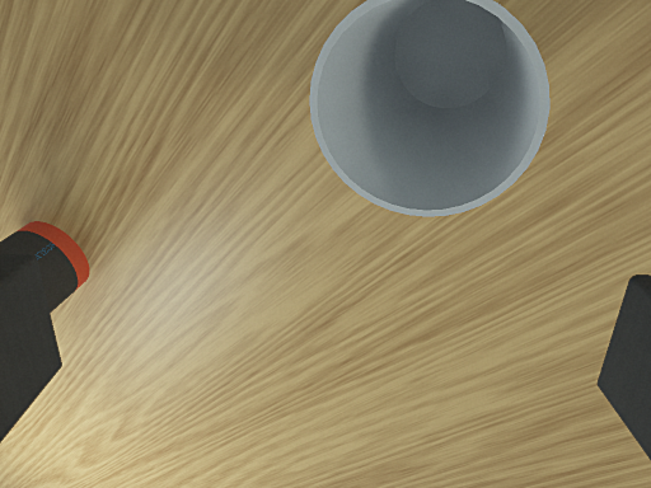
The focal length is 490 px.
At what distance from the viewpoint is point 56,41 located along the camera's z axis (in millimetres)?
313

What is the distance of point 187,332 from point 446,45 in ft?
1.063

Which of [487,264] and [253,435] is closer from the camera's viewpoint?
[487,264]

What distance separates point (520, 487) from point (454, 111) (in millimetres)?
333

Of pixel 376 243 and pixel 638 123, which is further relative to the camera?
pixel 376 243

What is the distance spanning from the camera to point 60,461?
71.5 cm

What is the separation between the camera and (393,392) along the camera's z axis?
0.399 metres

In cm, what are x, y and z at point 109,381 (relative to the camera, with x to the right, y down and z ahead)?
(-23.4, 15.0, 53.7)

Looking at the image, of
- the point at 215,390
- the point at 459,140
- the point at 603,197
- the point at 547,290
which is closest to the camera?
the point at 459,140

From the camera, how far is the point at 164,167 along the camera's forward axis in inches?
13.50

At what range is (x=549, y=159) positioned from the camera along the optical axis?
25.8 centimetres

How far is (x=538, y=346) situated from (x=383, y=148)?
192 millimetres

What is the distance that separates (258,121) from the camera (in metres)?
0.299

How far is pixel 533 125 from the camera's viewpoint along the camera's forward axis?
171mm

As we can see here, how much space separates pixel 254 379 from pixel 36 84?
290mm

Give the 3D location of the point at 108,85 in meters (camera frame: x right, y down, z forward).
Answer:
(-0.140, -0.102, 0.320)

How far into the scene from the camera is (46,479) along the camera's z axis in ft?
2.547
